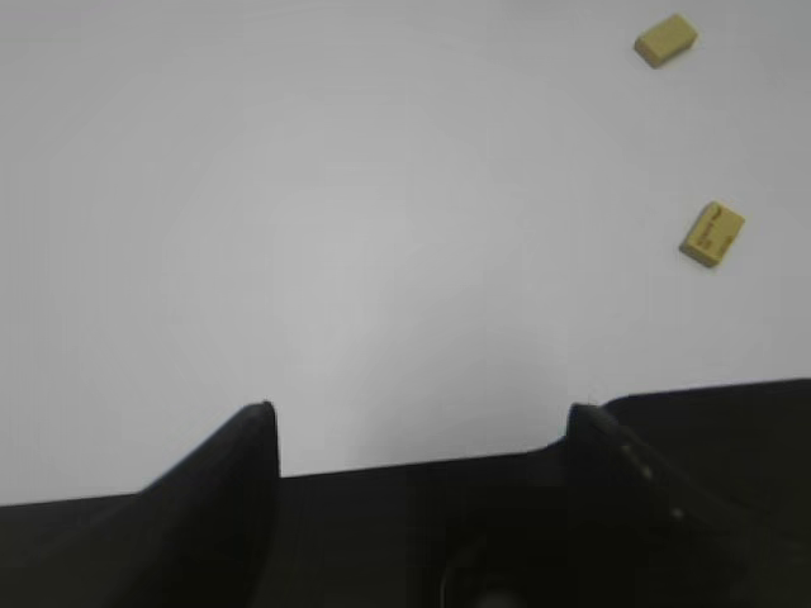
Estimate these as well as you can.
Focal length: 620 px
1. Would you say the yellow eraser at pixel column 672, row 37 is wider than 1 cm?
yes
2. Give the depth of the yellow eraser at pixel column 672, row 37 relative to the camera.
roughly 38.4 cm
